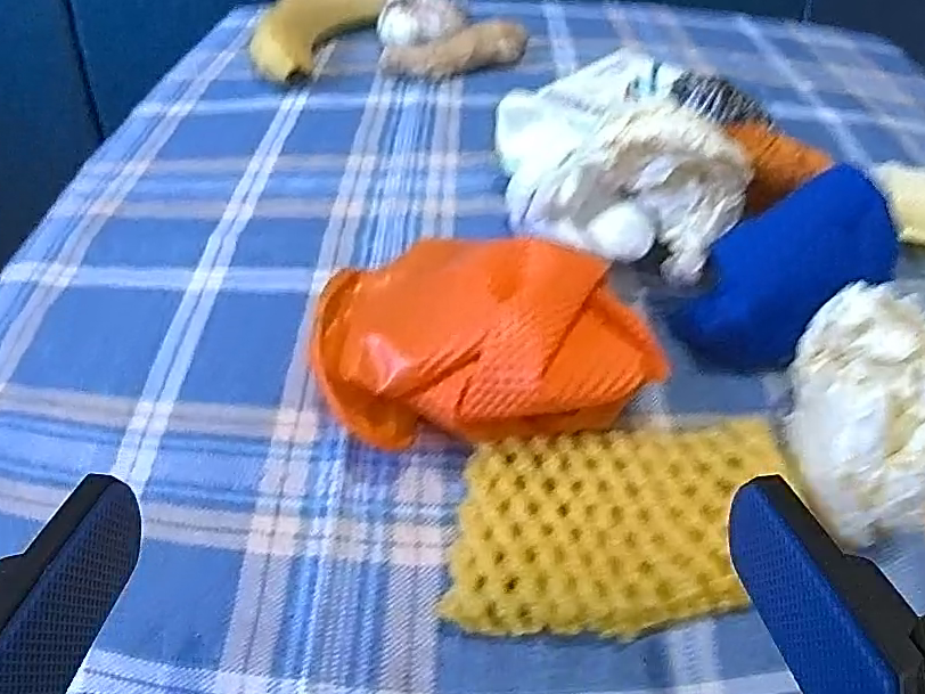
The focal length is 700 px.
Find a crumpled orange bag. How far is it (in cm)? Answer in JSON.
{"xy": [481, 349], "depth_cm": 17.3}
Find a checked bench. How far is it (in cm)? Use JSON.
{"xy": [253, 639], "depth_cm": 15.1}
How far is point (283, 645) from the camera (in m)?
0.150
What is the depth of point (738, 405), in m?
0.206
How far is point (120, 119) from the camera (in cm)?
62.0
